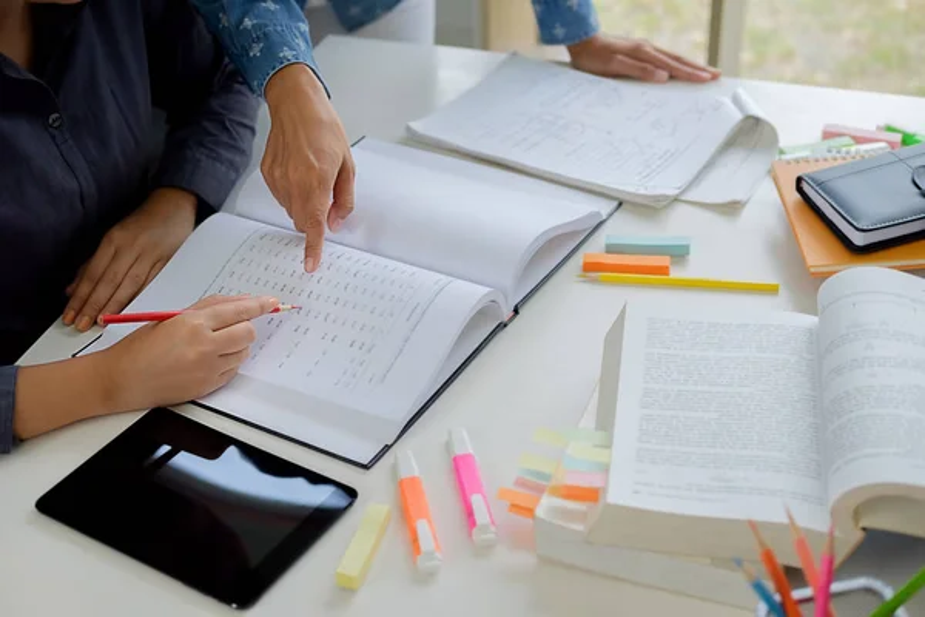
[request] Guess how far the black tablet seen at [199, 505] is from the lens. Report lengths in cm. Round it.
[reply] 114
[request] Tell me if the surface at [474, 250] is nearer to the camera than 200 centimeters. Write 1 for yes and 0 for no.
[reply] 1
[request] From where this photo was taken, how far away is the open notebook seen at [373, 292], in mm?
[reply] 1291
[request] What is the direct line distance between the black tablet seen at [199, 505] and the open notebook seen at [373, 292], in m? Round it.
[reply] 0.25
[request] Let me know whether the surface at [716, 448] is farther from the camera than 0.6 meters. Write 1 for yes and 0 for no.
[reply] 1
